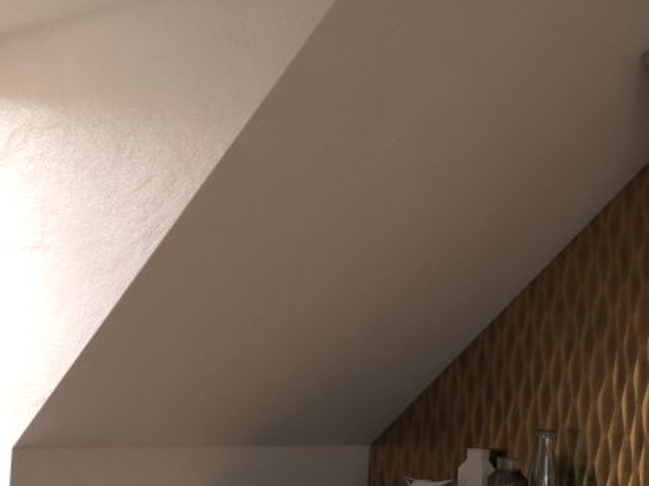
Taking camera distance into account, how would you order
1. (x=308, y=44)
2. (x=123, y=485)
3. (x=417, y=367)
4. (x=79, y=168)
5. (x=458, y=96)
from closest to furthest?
(x=308, y=44) < (x=458, y=96) < (x=79, y=168) < (x=123, y=485) < (x=417, y=367)

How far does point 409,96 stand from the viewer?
10.1ft

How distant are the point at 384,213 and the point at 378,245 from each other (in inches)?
5.0

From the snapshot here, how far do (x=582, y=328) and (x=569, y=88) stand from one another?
803 mm

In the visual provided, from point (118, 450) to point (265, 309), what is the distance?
0.65m

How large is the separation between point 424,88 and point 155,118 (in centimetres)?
63

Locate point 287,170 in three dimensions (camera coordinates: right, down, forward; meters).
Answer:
(-0.08, -0.16, 3.13)

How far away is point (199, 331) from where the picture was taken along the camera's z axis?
138 inches

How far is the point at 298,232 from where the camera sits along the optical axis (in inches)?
131

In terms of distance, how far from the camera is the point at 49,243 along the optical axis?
3.56m

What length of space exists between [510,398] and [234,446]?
821 millimetres

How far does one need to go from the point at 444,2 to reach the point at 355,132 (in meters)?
0.38

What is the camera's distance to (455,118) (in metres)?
3.21

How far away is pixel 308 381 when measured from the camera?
394 centimetres

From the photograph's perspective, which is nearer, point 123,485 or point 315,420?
point 123,485

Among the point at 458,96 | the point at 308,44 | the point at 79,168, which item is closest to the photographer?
the point at 308,44

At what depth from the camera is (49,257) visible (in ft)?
11.7

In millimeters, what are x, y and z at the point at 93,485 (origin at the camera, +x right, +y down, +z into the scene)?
(-632, 663, 3780)

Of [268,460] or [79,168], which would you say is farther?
[268,460]

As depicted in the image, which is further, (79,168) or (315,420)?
(315,420)

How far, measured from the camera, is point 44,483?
12.1ft

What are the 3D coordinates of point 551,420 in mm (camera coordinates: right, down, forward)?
(633, 497, 3860)

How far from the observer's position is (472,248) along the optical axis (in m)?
3.70
